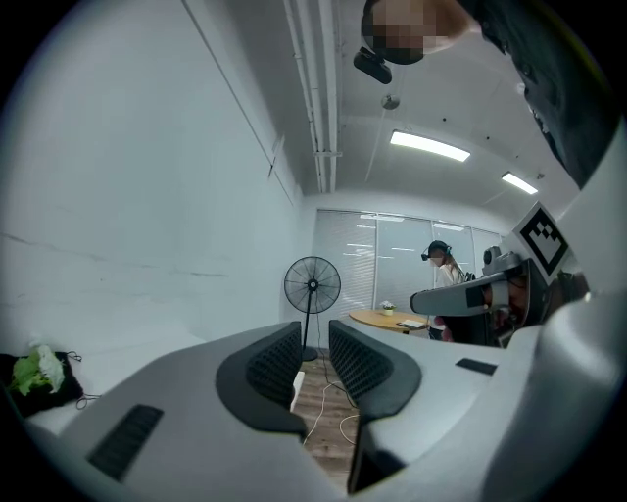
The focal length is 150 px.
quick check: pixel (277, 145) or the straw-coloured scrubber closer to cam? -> Not in the image.
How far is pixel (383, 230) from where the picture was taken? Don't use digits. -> Two hundred forty-four centimetres.
